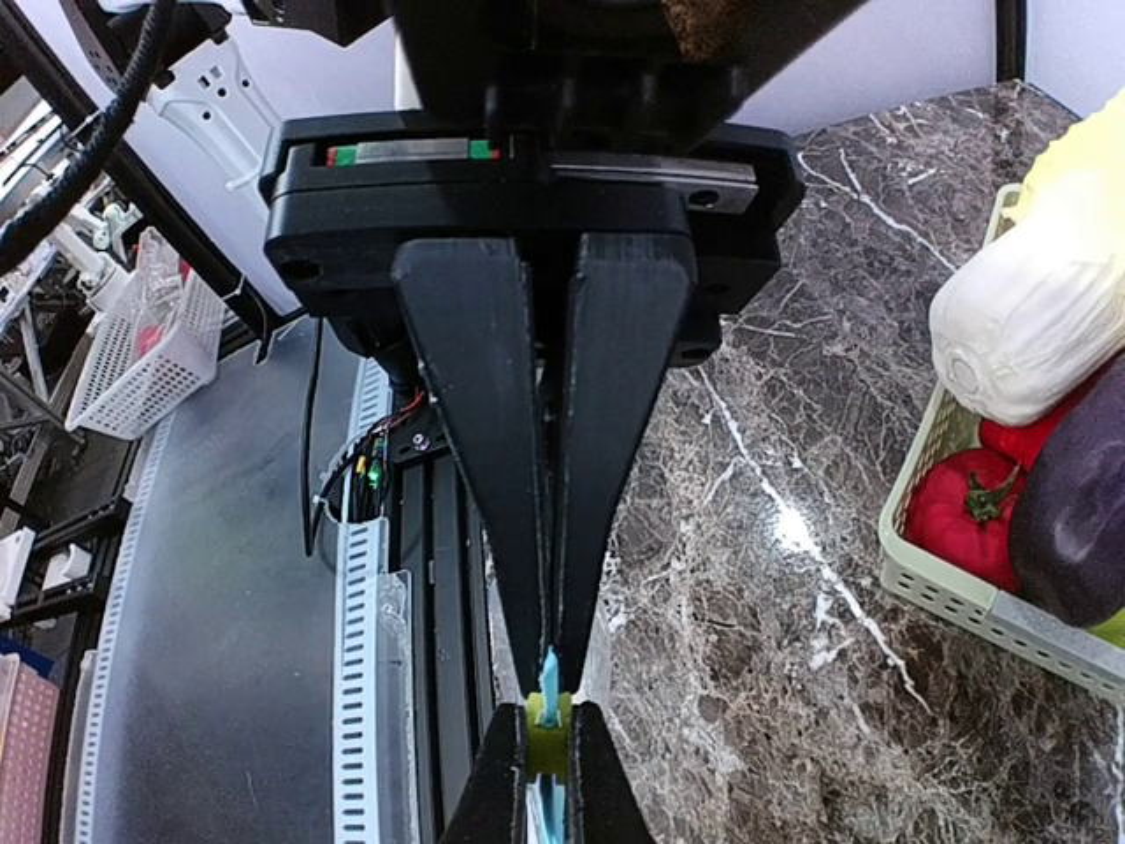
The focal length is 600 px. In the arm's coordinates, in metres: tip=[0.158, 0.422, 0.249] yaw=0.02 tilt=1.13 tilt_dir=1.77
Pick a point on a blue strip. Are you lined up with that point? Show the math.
Blue strip: at (549, 683)
Spot straight below the gripper: (548, 729)
Gap right in the picture ≈ 0.002 m
Gap up in the picture ≈ 0.007 m
Picture right, in the arm's axes = (cos(yaw), sin(yaw)) = (cos(0.02), sin(0.02)) = (1.000, 0.020)
Picture up, in the arm's axes = (-sin(yaw), cos(yaw)) = (-0.020, 1.000)
Move = gap right · picture right + gap up · picture up = 0.002 · (1.000, 0.020) + 0.007 · (-0.020, 1.000) = (0.002, 0.007) m
Target = tip + move = (0.158, 0.422) + (0.002, 0.007) = (0.160, 0.429) m
Distance to move = √(0.002² + 0.007²) = 0.007 m
Lined up (within 0.02 m)? 0.007 < 0.02, so yes
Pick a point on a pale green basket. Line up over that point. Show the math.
Pale green basket: at (985, 596)
Spot straight below the gripper: (548, 729)
Gap right in the picture ≈ 0.135 m
Gap up in the picture ≈ 0.047 m
Picture right, in the arm's axes = (cos(yaw), sin(yaw)) = (cos(0.02), sin(0.02)) = (1.000, 0.020)
Picture up, in the arm's axes = (-sin(yaw), cos(yaw)) = (-0.020, 1.000)
Move = gap right · picture right + gap up · picture up = 0.135 · (1.000, 0.020) + 0.047 · (-0.020, 1.000) = (0.134, 0.050) m
Target = tip + move = (0.158, 0.422) + (0.134, 0.050) = (0.292, 0.472) m
Distance to move = √(0.134² + 0.050²) = 0.143 m
Already lined up (within 0.02 m)? 0.143 ≥ 0.02, so no
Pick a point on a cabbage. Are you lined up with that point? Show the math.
Cabbage: at (1037, 299)
Spot straight below the gripper: (548, 729)
Gap right in the picture ≈ 0.186 m
Gap up in the picture ≈ 0.141 m
Picture right, in the arm's axes = (cos(yaw), sin(yaw)) = (cos(0.02), sin(0.02)) = (1.000, 0.020)
Picture up, in the arm's axes = (-sin(yaw), cos(yaw)) = (-0.020, 1.000)
Move = gap right · picture right + gap up · picture up = 0.186 · (1.000, 0.020) + 0.141 · (-0.020, 1.000) = (0.183, 0.145) m
Target = tip + move = (0.158, 0.422) + (0.183, 0.145) = (0.341, 0.567) m
Distance to move = √(0.183² + 0.145²) = 0.233 m
Lined up (within 0.02 m)? 0.233 ≥ 0.02, so no
